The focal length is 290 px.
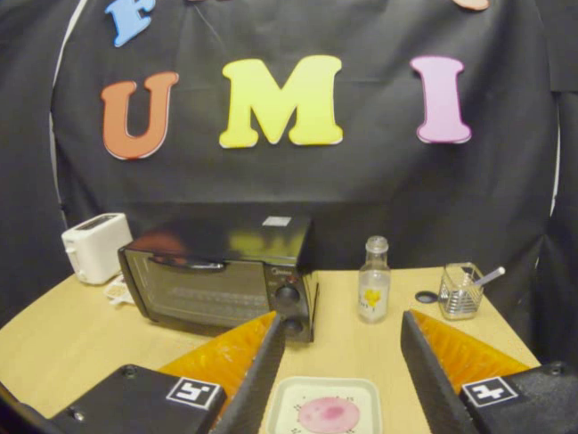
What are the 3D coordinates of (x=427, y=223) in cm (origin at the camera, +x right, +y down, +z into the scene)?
(40.9, 2.4, 77.4)

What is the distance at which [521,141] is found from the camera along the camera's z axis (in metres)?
0.645

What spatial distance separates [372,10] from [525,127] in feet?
2.179

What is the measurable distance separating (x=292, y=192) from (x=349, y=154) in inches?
8.06

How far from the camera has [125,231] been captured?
82.6 centimetres

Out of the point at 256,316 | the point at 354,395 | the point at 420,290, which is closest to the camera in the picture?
the point at 354,395

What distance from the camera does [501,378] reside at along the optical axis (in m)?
0.058

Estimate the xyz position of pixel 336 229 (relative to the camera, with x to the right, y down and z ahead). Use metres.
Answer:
(0.138, 0.042, 0.823)

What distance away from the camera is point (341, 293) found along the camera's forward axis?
624 millimetres

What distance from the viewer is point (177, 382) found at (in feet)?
0.243

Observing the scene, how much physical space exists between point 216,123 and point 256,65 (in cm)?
23.0

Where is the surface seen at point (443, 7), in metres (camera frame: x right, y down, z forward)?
(0.462, -0.786, 0.570)

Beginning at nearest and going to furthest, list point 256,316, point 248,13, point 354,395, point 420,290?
point 354,395 → point 256,316 → point 420,290 → point 248,13

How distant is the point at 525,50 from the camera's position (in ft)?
1.760

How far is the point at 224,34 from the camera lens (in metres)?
0.708

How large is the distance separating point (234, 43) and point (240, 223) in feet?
2.088

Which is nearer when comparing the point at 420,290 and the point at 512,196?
the point at 420,290

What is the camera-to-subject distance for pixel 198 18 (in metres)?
0.686

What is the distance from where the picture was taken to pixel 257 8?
672mm

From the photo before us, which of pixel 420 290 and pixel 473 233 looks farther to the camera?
pixel 473 233

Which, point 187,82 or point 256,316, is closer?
point 256,316

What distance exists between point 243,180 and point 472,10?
3.367 ft

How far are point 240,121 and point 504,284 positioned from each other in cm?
109.9
